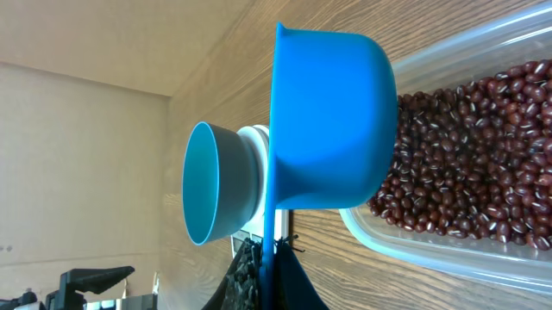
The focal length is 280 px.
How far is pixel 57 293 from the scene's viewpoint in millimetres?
370

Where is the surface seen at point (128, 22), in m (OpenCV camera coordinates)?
(-0.298, -0.270, 0.571)

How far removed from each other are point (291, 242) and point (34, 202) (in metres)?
0.907

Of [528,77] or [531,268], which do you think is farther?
[528,77]

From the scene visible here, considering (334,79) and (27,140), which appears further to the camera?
(27,140)

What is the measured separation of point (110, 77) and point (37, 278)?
67.6cm

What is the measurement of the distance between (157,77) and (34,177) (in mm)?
490

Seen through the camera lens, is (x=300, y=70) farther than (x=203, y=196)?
No

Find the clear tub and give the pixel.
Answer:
[430,259]

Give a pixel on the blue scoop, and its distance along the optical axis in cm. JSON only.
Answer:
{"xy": [332, 120], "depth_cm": 8.0}

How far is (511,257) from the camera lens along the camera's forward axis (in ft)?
0.485

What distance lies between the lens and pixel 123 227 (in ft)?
3.335

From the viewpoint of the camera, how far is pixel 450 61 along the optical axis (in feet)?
0.490

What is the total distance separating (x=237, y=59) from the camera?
56.4 centimetres

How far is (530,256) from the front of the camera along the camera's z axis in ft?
0.474

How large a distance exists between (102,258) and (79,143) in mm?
411

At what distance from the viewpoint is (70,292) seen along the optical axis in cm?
37.5

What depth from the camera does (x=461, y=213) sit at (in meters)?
0.165

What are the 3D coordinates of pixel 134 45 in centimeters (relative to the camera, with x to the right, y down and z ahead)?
(-32.6, -25.6, 65.3)
